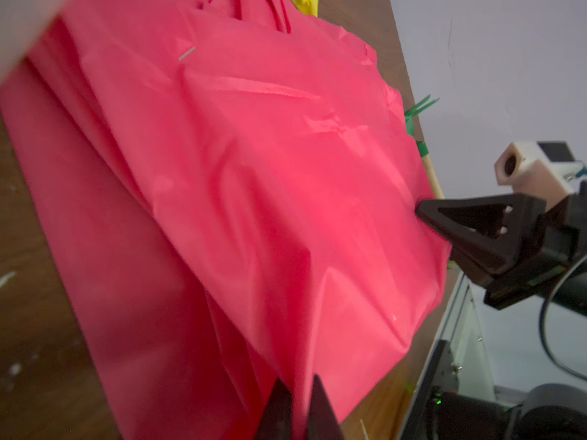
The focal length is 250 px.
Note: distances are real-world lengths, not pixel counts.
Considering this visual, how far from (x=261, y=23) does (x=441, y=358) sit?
35.5cm

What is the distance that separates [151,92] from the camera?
3.92 inches

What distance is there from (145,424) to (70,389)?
0.030m

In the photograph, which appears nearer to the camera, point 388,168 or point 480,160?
point 388,168

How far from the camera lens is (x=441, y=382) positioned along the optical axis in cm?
27.0

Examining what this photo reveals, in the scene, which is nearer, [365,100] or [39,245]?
[39,245]

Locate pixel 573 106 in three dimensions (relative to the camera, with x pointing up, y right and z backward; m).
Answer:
(0.140, 0.371, -0.333)

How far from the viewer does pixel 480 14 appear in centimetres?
36.7

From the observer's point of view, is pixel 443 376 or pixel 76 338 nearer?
pixel 76 338

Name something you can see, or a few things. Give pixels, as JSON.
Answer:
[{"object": "fabric", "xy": [247, 190]}]

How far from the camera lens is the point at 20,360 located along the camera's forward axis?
74mm

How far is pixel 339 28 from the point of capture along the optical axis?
0.708 ft

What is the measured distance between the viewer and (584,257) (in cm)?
15.4

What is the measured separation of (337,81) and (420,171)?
12.6cm

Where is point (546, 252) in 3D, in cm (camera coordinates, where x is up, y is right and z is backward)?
(-2.0, 16.6, -16.0)

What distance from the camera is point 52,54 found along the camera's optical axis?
0.288 feet

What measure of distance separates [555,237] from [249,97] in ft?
0.692

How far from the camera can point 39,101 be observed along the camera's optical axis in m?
0.088
